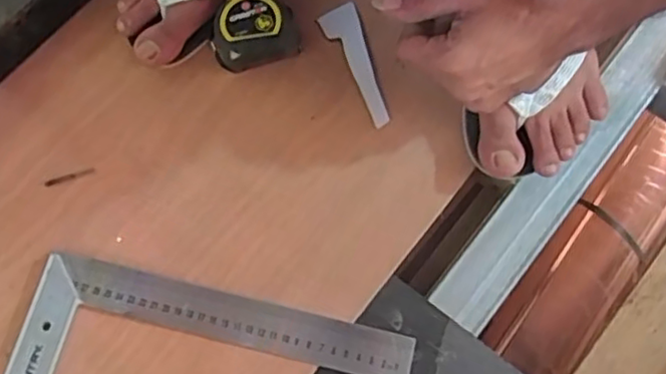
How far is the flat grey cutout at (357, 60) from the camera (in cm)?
59.4
